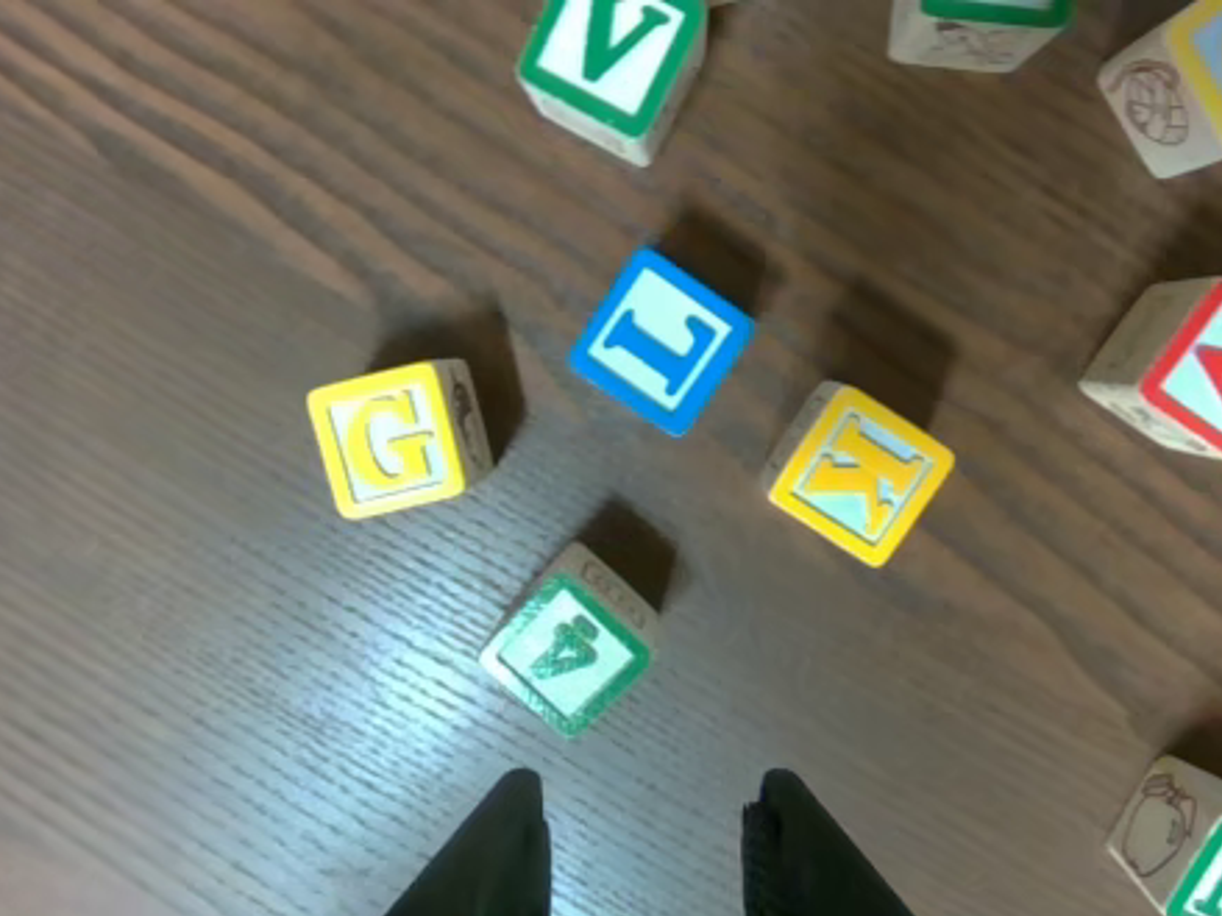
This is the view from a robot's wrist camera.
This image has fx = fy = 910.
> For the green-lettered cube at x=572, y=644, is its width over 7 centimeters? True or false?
False.
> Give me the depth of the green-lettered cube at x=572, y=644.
Around 20.6 centimeters.
